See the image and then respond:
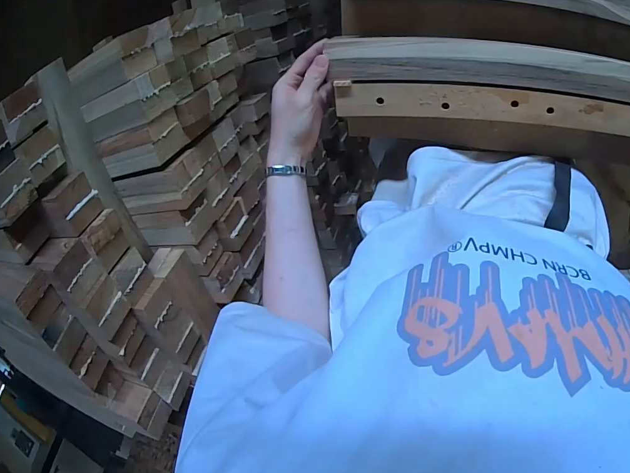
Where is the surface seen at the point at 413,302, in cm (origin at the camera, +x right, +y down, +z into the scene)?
(6.6, 4.5, 25.3)

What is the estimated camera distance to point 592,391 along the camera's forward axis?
0.160 m

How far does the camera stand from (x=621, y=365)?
0.168 meters

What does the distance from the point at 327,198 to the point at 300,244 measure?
0.971ft

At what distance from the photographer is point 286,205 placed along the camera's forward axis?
1.425ft

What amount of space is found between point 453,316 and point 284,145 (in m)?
0.287

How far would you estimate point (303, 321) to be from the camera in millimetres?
412

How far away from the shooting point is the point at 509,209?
14.67 inches

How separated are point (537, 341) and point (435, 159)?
0.300m

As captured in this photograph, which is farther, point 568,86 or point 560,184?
point 560,184

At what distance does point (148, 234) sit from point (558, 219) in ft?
1.563

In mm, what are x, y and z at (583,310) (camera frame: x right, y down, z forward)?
(175, 50, 206)

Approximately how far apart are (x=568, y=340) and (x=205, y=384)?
277 millimetres

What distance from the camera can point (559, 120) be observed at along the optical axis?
0.360 metres

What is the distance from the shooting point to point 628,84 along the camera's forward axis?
0.295 metres

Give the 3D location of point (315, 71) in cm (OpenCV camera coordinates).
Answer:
(-0.9, -18.6, 41.2)

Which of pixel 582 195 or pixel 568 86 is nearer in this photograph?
pixel 568 86

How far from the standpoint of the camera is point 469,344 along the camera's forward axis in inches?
7.91

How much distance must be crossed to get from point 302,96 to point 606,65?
34.2cm

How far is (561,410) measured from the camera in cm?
15.5
